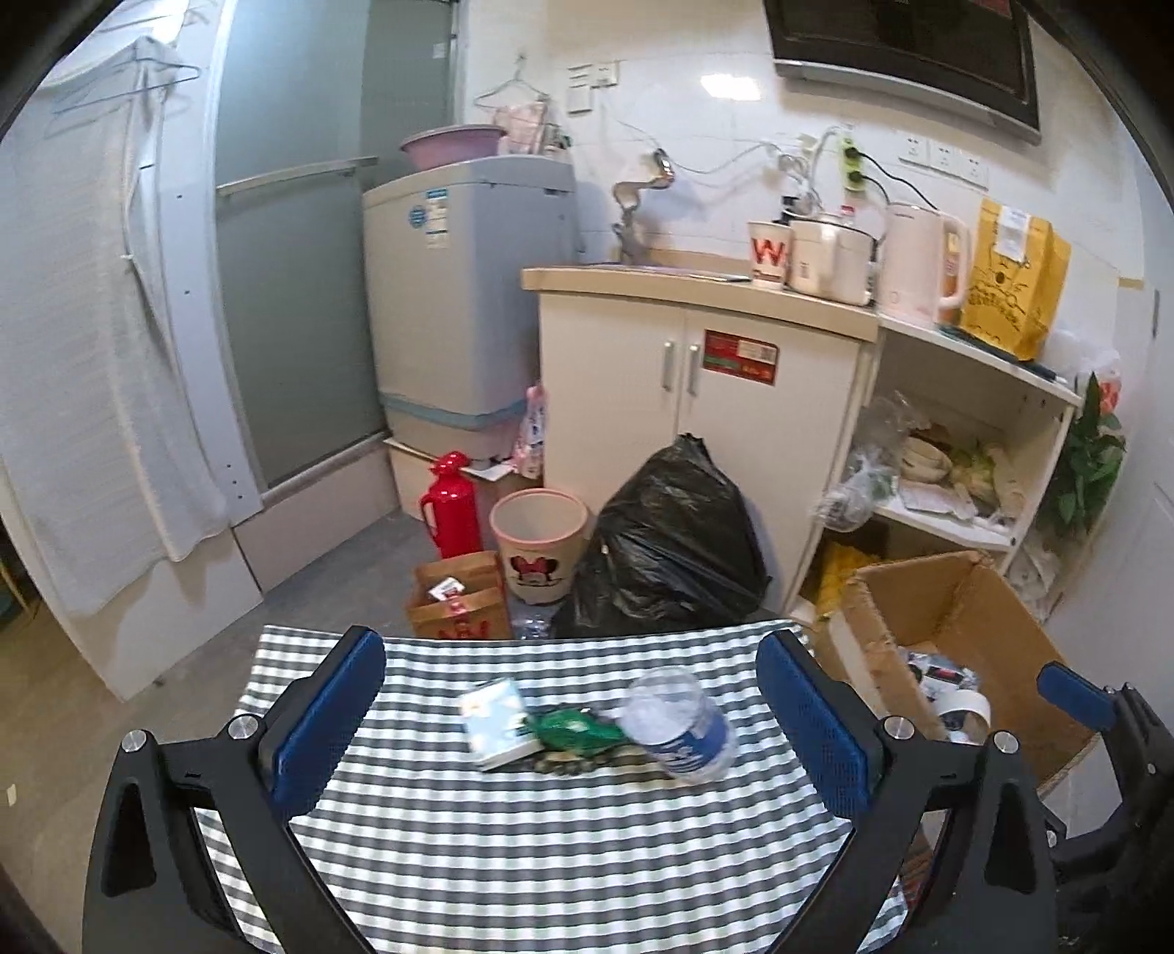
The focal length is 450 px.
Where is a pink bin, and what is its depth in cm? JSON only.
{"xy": [538, 543], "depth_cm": 101.5}
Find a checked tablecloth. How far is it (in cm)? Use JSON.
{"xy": [559, 829], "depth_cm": 26.7}
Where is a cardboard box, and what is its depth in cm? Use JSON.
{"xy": [947, 625], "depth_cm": 40.0}
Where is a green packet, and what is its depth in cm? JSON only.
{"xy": [568, 730], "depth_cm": 29.9}
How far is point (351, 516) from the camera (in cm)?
136.2
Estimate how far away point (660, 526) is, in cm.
88.2
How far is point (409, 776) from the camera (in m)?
0.30
